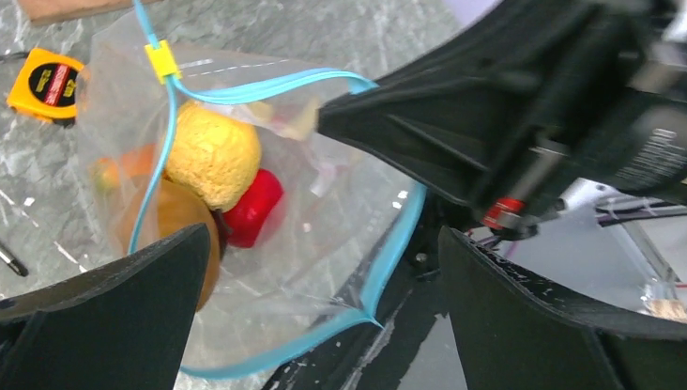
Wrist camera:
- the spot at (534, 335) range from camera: 7.7 cm
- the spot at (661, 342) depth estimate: 4.7 cm
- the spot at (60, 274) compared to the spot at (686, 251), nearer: The spot at (60, 274)
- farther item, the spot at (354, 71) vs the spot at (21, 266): The spot at (354, 71)
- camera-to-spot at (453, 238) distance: 13.1 cm
